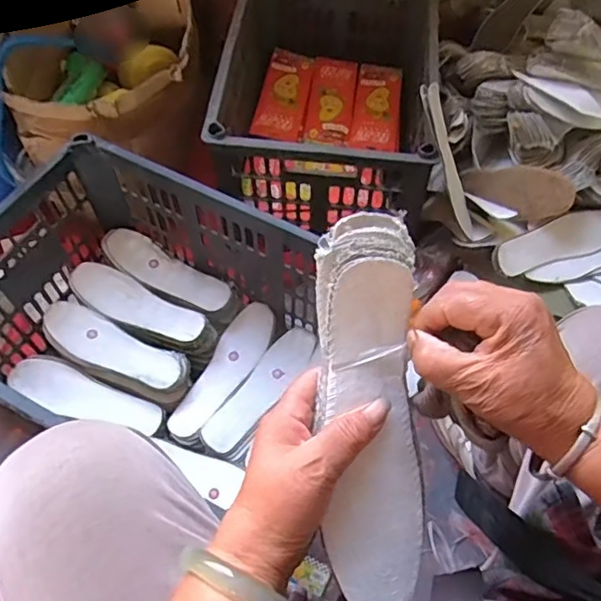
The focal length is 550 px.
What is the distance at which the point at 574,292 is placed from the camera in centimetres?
81.5

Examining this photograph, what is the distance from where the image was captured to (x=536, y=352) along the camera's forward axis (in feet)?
0.922

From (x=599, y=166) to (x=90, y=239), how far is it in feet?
2.696

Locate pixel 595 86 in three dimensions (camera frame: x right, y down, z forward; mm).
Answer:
(467, -339, 851)

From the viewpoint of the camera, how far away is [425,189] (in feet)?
2.876

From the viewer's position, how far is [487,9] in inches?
46.32

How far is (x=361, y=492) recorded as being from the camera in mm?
335

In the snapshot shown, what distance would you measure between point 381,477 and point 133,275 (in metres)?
0.647

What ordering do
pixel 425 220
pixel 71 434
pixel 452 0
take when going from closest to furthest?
pixel 71 434 → pixel 425 220 → pixel 452 0

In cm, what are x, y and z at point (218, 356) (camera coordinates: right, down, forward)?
(-12.6, 8.8, 86.8)

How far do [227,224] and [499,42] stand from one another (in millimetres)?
874

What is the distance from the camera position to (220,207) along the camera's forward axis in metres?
0.748

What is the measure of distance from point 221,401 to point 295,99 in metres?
0.642

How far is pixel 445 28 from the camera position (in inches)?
47.84

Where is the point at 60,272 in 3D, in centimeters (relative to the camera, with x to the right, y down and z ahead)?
(-36.0, -4.1, 86.1)

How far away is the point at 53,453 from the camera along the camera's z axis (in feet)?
1.183

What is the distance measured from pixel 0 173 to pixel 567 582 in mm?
938

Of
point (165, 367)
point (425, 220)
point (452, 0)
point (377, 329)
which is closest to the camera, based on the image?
point (377, 329)

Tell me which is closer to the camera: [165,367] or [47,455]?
[47,455]

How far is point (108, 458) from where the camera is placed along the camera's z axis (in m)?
0.365

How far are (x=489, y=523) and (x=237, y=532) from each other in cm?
22.2

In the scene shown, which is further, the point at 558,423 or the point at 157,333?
the point at 157,333

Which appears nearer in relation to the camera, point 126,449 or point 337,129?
point 126,449
